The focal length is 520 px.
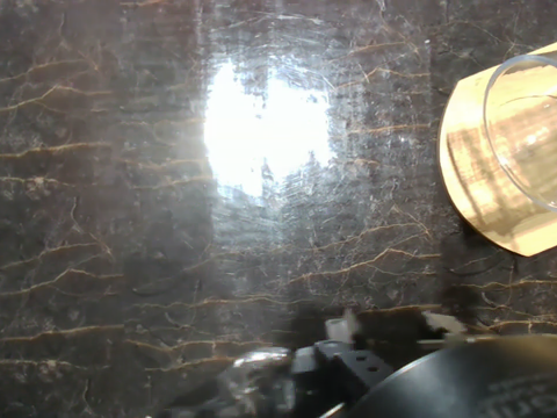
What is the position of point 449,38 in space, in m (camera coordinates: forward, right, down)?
(0.422, 0.138, -0.137)

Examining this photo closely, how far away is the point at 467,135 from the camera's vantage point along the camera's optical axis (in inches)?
16.28

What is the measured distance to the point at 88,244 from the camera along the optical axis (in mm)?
425

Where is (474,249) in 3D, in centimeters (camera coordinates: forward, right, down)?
(42.1, 15.9, 3.3)

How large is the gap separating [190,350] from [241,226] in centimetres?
10.7

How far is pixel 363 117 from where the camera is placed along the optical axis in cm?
42.3

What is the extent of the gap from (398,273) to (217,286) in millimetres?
147

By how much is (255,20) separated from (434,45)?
0.477 ft

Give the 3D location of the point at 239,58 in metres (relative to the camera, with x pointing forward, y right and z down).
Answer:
(0.425, -0.031, -0.121)

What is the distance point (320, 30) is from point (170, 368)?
0.297 metres

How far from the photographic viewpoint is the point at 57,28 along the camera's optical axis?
1.396 feet

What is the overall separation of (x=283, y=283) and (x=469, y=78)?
0.728 ft

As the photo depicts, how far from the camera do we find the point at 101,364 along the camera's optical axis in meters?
0.426

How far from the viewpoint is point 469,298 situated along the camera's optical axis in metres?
0.422

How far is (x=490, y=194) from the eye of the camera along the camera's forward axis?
0.412 metres

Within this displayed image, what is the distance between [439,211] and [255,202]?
0.149 m

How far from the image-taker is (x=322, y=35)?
0.424 meters

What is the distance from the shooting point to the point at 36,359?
426 millimetres
